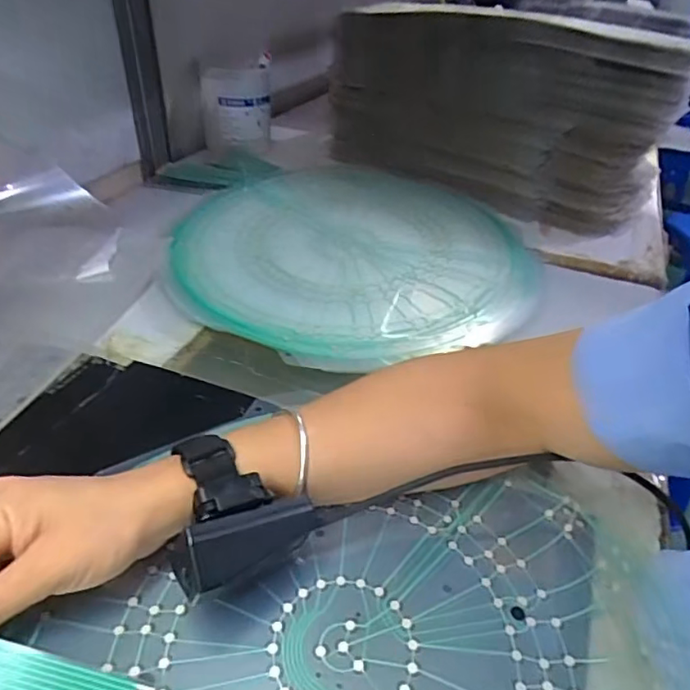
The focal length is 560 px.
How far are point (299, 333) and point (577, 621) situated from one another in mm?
283

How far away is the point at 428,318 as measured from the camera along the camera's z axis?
1.609 feet

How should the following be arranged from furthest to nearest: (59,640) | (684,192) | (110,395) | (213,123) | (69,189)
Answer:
(684,192), (213,123), (69,189), (110,395), (59,640)

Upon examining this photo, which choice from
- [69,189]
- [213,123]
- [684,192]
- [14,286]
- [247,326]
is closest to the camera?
[247,326]

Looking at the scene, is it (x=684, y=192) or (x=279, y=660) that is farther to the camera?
(x=684, y=192)

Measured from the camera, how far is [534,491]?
0.36m

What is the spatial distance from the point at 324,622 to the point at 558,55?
0.59 meters

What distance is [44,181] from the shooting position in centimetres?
59.0

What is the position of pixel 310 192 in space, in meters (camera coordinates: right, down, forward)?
(-0.041, -0.186, 0.680)

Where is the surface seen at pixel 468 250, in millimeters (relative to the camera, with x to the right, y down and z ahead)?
(130, -99, 588)

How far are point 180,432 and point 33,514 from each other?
5.47 inches

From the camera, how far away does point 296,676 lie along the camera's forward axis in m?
0.27

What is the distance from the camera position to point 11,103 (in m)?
0.55

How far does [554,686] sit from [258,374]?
28.4cm

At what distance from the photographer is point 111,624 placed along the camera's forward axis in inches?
11.22

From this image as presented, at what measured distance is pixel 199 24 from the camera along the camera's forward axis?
967mm

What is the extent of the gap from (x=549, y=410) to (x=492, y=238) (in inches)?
12.59

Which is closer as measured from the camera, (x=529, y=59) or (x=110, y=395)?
(x=110, y=395)

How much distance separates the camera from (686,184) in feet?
7.27

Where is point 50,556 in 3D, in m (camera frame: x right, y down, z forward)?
(-0.136, 0.098, 0.258)

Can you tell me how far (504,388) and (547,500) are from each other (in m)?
0.08

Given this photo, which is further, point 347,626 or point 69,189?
point 69,189

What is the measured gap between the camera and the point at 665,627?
0.26 m
